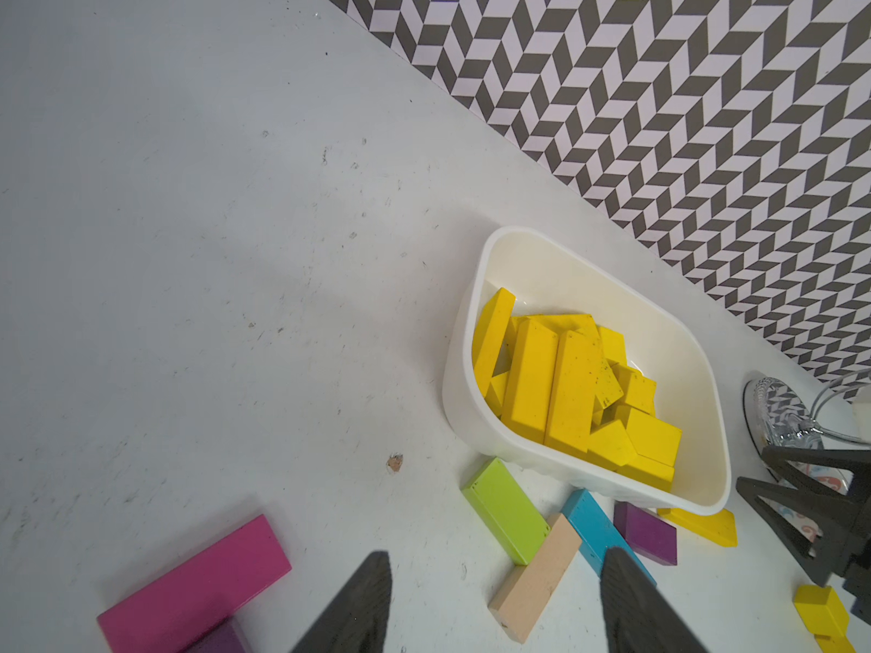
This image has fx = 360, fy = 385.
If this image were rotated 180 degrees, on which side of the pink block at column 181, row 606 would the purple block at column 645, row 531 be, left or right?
left
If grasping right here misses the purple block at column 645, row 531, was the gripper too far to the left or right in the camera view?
left
